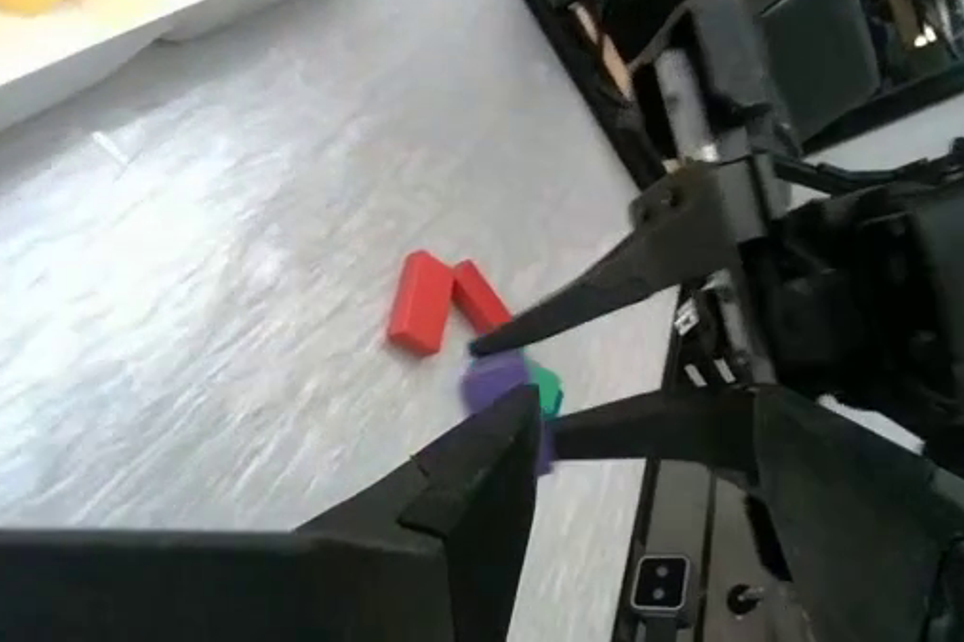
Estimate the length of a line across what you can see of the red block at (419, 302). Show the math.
Real size ~ 3.2 cm
Edges: (397, 297), (449, 309)
Size in pixels = sqrt((449 - 397)**2 + (309 - 297)**2) = 53 px
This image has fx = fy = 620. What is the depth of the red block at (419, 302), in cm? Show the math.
Distance from the camera = focal length * real size / size in pixels = 620 * 3.2 / 53 = 37.4 cm
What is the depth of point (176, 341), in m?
0.265
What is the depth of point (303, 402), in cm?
30.7
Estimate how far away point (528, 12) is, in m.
0.626
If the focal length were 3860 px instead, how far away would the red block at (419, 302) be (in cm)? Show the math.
Distance from the camera = focal length * real size / size in pixels = 3860 * 3.2 / 53 = 233.1 cm
